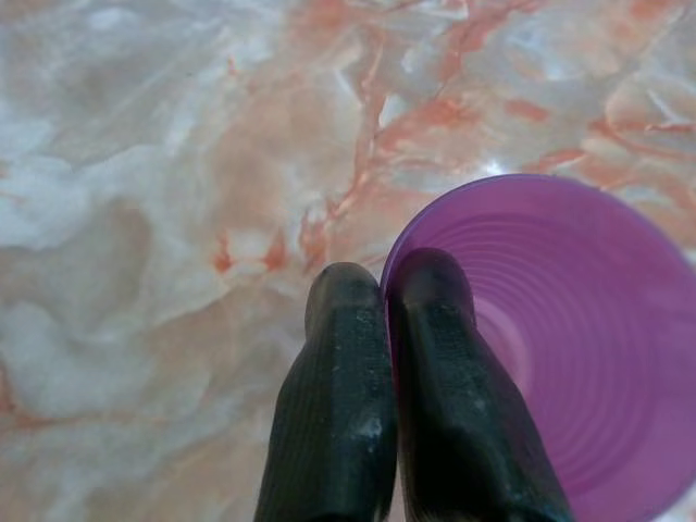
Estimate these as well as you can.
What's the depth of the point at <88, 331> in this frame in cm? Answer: 18.0
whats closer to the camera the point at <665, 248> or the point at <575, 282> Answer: point at <665, 248>
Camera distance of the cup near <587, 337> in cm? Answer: 13.1
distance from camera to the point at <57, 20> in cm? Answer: 28.9
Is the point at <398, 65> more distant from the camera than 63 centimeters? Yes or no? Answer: No.
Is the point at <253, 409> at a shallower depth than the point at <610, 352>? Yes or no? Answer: No.
